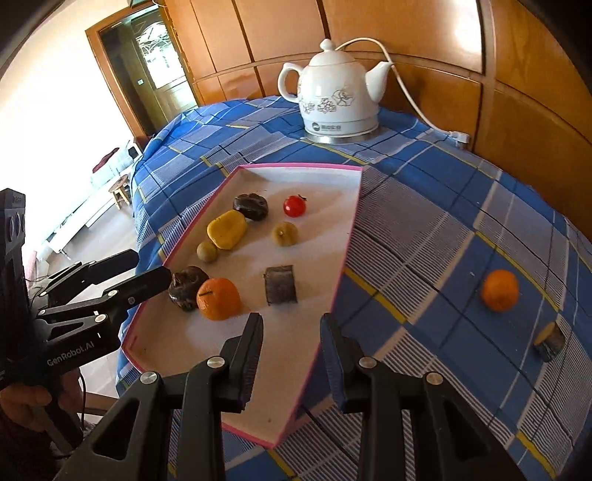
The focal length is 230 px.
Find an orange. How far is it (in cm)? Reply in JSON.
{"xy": [218, 299], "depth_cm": 18.0}
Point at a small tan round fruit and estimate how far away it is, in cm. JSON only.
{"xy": [284, 234], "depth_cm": 22.2}
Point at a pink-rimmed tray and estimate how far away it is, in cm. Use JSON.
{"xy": [167, 339], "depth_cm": 20.1}
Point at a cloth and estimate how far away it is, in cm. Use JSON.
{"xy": [440, 218], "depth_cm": 22.5}
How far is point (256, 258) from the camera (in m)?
0.239
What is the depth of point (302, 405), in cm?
14.8
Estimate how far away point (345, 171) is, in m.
0.262
